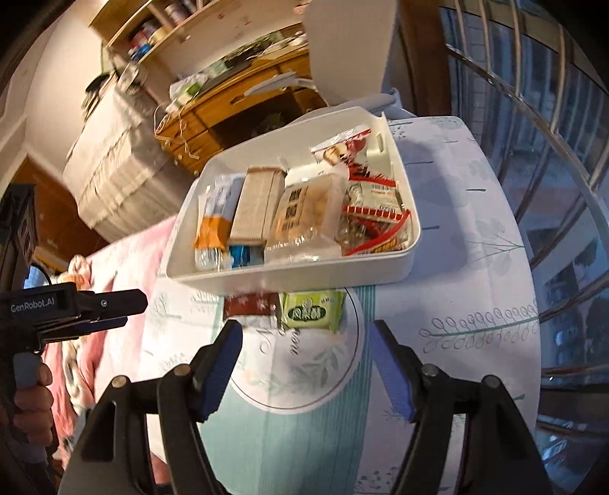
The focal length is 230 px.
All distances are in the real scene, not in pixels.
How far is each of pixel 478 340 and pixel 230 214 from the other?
331 mm

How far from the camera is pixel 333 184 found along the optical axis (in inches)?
9.23

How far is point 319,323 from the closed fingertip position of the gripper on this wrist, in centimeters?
12.2

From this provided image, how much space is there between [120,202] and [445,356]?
2048mm

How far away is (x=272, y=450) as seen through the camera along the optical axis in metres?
0.21

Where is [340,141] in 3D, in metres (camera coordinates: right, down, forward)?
(0.050, -0.165, 0.290)

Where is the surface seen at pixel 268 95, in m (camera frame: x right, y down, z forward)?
(-0.165, -0.754, 0.858)

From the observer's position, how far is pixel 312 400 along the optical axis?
0.23m

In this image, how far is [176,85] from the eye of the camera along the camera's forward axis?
955 millimetres

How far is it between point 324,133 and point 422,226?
8.12 inches

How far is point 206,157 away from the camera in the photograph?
1.21 metres

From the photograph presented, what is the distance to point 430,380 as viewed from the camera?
0.221 feet

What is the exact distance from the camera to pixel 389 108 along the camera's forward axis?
425mm

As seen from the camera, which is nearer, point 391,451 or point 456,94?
point 391,451

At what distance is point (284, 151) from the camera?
1.197 ft

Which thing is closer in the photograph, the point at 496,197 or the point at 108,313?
the point at 108,313

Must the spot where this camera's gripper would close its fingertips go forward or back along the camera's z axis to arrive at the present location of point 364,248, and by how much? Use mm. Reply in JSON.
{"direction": "forward", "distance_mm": 67}

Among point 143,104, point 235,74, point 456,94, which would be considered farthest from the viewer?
point 143,104

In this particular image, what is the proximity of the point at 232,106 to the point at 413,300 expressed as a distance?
1143 mm

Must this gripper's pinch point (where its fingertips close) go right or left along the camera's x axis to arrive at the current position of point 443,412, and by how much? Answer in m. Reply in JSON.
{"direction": "right", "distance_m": 0.042}

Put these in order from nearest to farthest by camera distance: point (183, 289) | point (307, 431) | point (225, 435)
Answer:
point (307, 431)
point (225, 435)
point (183, 289)

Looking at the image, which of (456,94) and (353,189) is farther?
(456,94)

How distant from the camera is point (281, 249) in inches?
9.75

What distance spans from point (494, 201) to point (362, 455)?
13.64 inches

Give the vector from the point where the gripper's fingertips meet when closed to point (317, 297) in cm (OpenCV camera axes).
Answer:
(1.3, 0.5, 13.0)

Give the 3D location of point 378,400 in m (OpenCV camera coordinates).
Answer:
(0.075, 0.142, 0.199)

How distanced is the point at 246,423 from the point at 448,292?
287 millimetres
